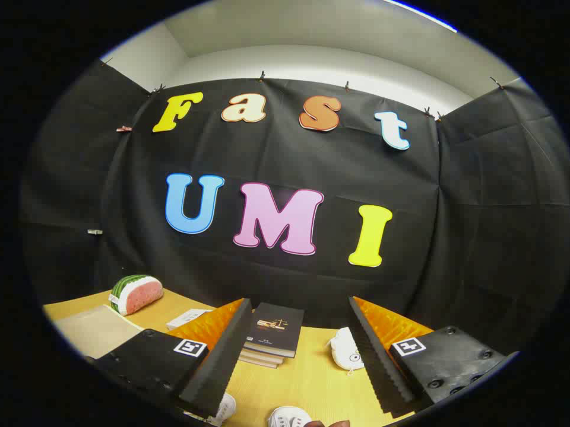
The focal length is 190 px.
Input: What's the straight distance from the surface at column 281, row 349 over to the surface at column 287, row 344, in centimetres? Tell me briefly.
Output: Roughly 2.4 cm in a straight line.
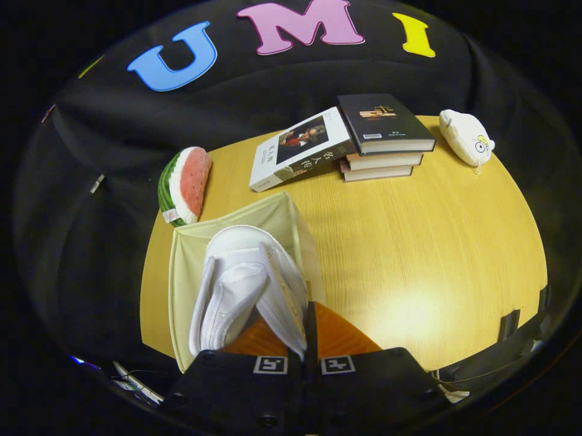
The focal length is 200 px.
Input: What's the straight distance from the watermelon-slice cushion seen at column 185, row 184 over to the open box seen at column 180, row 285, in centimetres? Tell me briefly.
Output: Roughly 31.2 cm in a straight line.
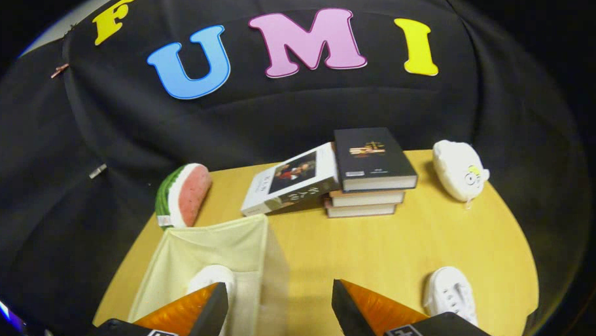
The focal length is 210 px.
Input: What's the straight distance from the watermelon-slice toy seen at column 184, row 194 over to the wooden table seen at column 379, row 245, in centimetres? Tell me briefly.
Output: Roughly 51.6 cm in a straight line.
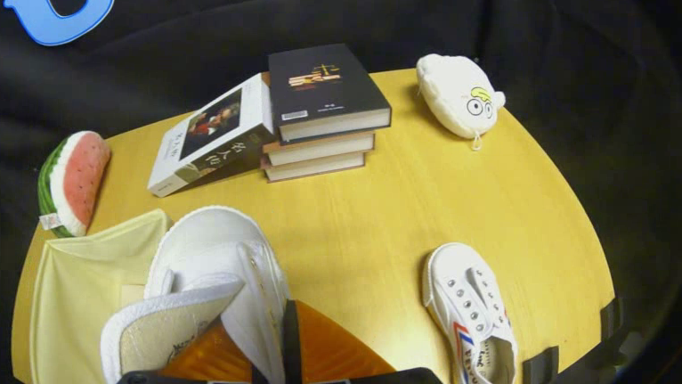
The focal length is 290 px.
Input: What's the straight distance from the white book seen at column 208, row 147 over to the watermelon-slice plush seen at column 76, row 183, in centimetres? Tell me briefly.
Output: Roughly 30.3 cm in a straight line.
